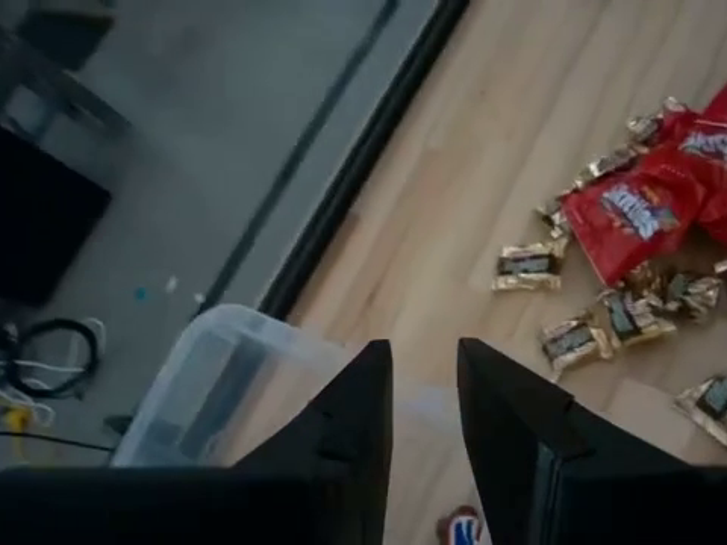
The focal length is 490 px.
Which is further off, the point at [97, 464] or the point at [112, 226]?
A. the point at [112, 226]
B. the point at [97, 464]

A.

The point at [158, 421] closer than the point at [179, 171]?
A. No
B. Yes

B.

Compute the norm of the vector from the point at [112, 226] to the point at [179, 171].
A. 1.3 feet
B. 5.8 feet
C. 0.6 feet
D. 2.7 feet

A.

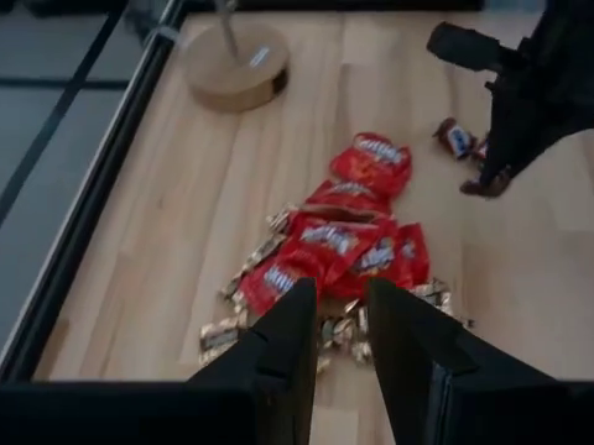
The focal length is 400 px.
Which is further off, the point at [31, 104] or the point at [254, 184]?
A. the point at [31, 104]
B. the point at [254, 184]

A.

The point at [52, 30] closer than the point at [234, 230]?
A. Yes
B. No

B.

Compute the norm of the vector from the point at [52, 30] to the point at [31, 104].
A. 0.5 feet
B. 0.9 feet
C. 3.6 feet
D. 1.8 feet

D.

